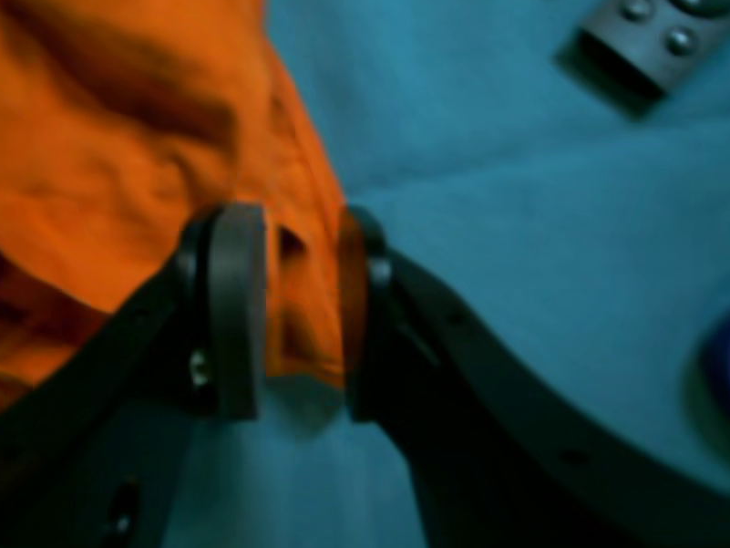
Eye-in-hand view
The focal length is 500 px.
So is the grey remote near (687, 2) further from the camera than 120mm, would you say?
yes

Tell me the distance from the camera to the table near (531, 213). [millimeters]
It's roughly 192mm from the lens.

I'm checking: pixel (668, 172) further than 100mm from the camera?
yes

